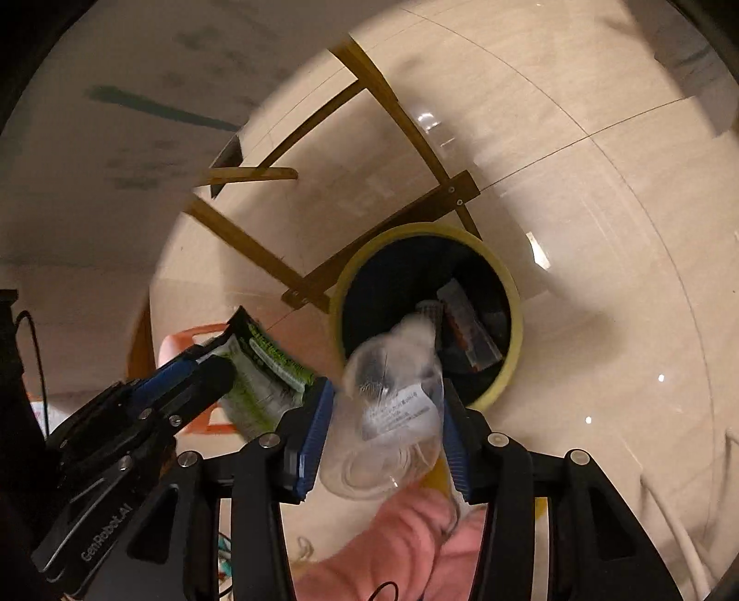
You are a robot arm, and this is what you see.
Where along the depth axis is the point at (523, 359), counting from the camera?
Around 20.4 inches.
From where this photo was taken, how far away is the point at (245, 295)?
Around 36.5 inches.
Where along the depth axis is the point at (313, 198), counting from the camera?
Around 31.8 inches.
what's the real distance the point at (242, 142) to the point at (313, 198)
Around 30.0 inches.
